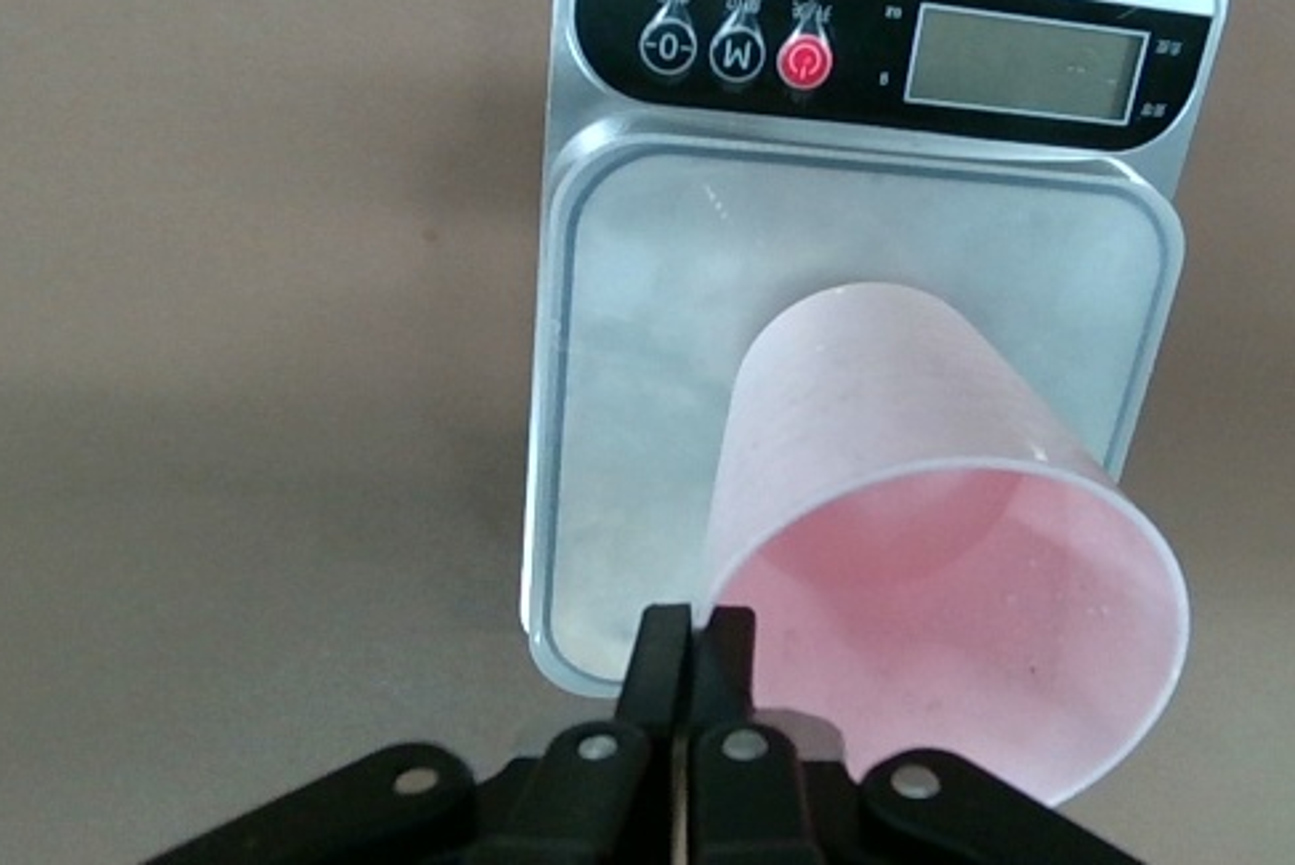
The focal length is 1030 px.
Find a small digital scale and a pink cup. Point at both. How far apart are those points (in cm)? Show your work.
Small digital scale: at (825, 81), depth ≈ 22.5 cm
Pink cup: at (955, 586), depth ≈ 20.6 cm
Gap in the image plane ≈ 10.8 cm
Depth gap = 22.5 − 20.6 = 1.9 cm
Straight-line distance = √(gap in the image plane² + depth gap²) = √(10.8² + 1.9²) = 11.0 cm
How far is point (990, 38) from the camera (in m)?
0.228
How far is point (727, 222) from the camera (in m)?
0.221
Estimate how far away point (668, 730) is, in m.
0.128
